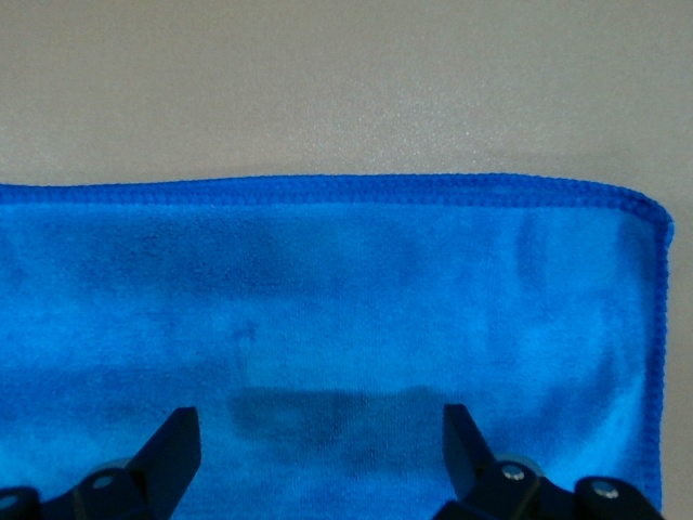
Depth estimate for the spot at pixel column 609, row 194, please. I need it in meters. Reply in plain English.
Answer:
It's roughly 0.150 metres from the lens.
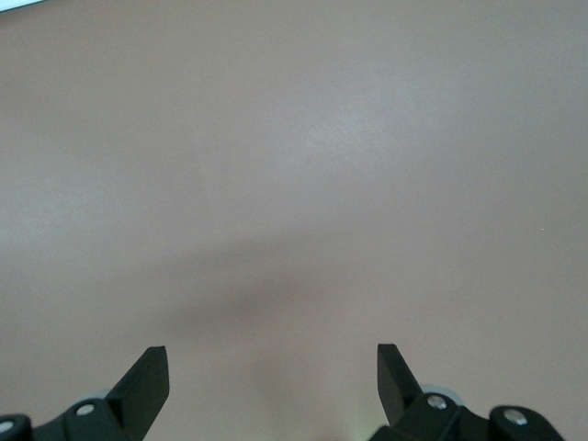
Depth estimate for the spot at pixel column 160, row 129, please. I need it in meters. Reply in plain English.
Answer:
It's roughly 0.636 metres from the lens.
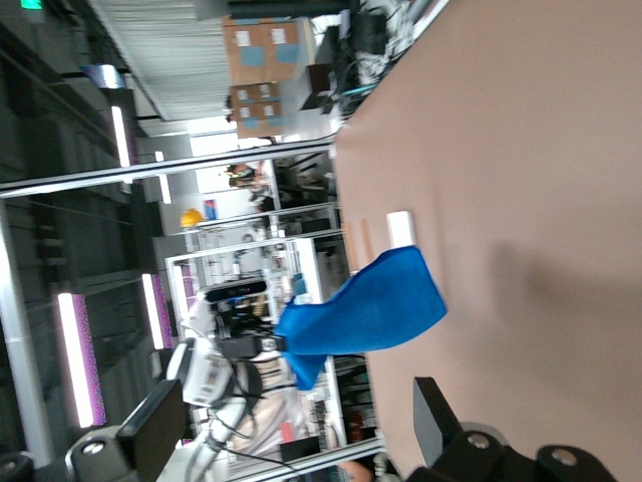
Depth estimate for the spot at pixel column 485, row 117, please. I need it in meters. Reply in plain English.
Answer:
It's roughly 0.572 metres from the lens.
